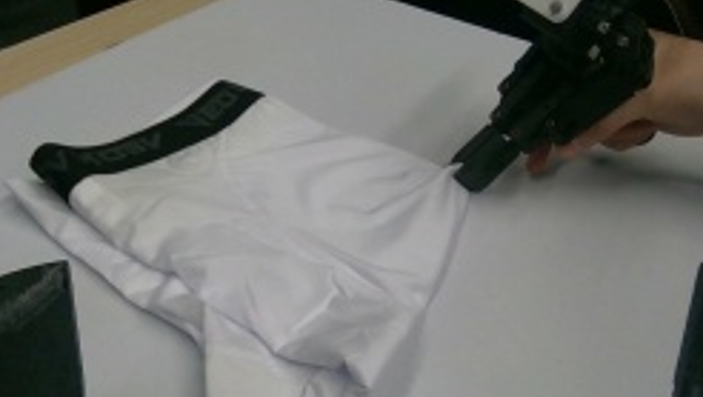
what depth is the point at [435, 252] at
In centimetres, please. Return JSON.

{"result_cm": 35.0}

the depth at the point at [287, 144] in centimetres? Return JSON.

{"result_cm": 42.4}

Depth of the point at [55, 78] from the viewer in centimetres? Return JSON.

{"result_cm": 47.2}

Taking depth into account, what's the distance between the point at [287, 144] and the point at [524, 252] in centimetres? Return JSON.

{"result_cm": 17.0}

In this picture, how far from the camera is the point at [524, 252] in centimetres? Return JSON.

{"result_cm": 37.7}

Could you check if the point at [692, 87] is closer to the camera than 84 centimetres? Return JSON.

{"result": true}

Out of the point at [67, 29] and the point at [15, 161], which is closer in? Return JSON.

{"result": "point at [15, 161]"}

